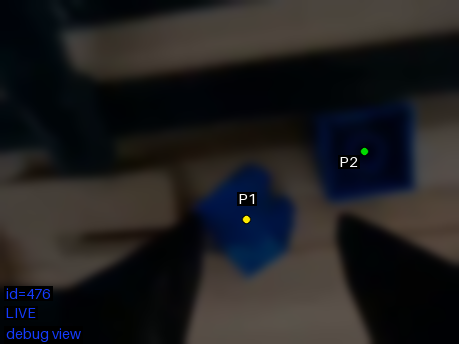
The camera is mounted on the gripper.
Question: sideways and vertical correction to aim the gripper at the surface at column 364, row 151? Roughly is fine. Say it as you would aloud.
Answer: right by three centimetres and up by three centimetres

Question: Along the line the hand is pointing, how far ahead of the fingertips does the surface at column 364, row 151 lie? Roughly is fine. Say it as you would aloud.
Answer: one centimetre

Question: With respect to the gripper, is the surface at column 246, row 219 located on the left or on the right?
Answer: left

